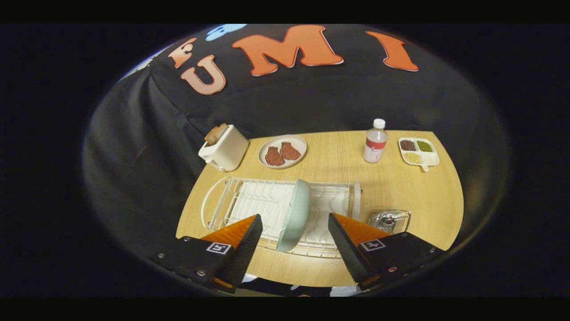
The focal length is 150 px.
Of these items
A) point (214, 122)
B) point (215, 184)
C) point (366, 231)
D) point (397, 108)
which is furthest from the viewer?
point (214, 122)

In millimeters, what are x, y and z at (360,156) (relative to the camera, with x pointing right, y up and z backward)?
(238, 37, -449)

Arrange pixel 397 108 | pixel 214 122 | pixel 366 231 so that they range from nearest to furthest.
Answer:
pixel 366 231, pixel 397 108, pixel 214 122

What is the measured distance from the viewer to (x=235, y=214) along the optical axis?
451mm

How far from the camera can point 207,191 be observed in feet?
1.86

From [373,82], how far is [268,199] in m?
0.58

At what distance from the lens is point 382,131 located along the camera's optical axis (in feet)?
1.02

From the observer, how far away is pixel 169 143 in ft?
2.52

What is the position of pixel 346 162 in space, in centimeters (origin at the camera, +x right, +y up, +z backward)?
(18.8, 1.5, -45.5)

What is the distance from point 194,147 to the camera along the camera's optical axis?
2.949ft

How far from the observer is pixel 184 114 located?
71.4 cm

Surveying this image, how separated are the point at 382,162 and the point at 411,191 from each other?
0.486ft

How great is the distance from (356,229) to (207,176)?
2.297 feet

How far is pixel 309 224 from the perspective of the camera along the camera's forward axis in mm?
361

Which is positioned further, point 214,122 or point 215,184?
point 214,122

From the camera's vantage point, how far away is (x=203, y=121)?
2.438 ft

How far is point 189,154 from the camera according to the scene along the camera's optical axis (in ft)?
2.96

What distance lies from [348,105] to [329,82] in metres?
0.12

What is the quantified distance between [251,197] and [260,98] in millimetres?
449

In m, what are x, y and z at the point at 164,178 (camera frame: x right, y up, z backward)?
(-0.900, -0.096, -0.756)

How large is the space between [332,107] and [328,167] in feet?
0.89

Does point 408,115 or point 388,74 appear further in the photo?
point 408,115

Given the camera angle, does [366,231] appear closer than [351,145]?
Yes
